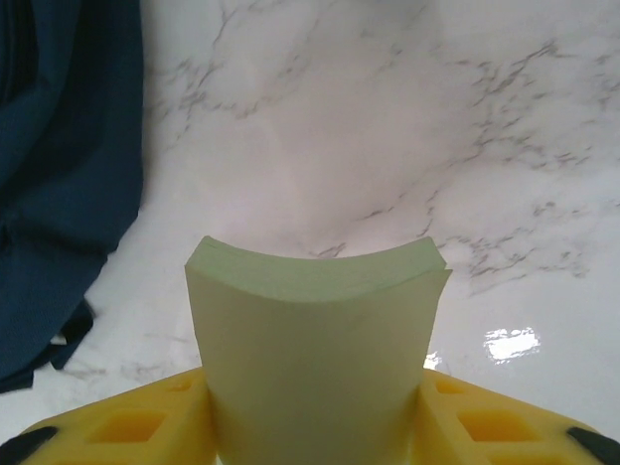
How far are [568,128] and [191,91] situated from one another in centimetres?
15.9

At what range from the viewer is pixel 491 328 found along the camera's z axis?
0.171 meters

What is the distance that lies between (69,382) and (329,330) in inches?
8.41

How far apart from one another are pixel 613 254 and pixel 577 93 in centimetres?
6.6

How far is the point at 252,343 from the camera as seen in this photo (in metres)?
0.072

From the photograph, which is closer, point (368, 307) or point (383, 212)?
point (368, 307)

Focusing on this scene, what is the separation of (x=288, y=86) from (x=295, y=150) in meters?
0.027

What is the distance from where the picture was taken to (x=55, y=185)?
15.4 cm

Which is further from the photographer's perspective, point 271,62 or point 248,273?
point 271,62

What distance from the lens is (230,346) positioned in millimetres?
76

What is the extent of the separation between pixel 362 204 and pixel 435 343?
7.1 centimetres

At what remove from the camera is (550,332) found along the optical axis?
166 millimetres

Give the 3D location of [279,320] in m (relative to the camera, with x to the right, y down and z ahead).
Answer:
(-0.005, 0.015, 0.069)

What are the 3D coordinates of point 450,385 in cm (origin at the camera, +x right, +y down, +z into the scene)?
(2.9, 3.2, 8.0)

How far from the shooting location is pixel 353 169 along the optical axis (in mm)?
171

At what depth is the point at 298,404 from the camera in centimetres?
7.4

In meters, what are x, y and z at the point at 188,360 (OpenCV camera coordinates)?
(-0.063, 0.066, 0.201)

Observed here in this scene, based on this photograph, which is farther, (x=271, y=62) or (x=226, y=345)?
(x=271, y=62)

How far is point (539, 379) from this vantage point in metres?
0.170

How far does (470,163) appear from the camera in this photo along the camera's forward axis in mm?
162

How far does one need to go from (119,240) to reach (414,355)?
6.54 inches
